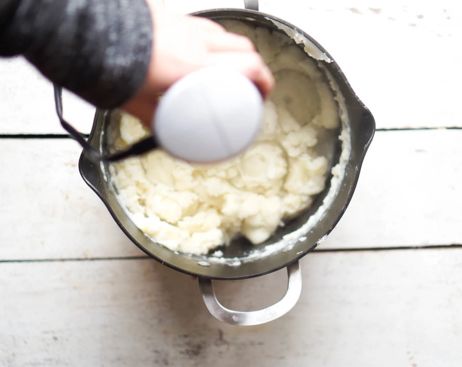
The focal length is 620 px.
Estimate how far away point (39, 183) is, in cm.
59.3
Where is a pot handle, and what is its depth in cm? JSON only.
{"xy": [258, 314], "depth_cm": 53.0}
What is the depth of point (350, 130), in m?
0.536
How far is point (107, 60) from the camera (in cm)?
38.9
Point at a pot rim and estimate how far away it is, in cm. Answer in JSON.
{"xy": [362, 151], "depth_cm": 49.7}
